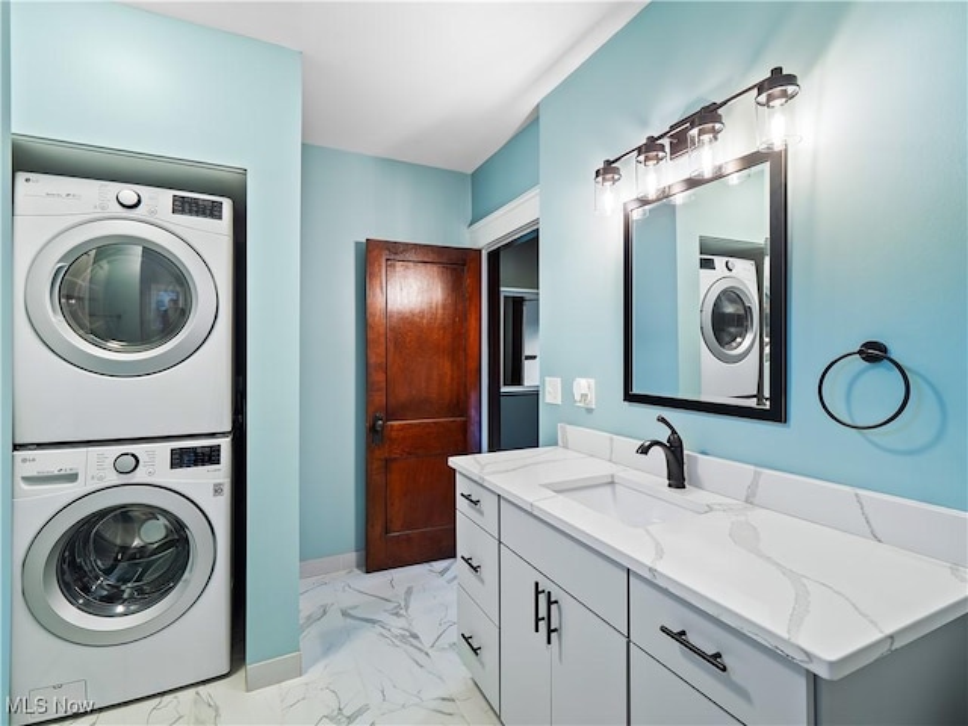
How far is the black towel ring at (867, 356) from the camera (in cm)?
104.6
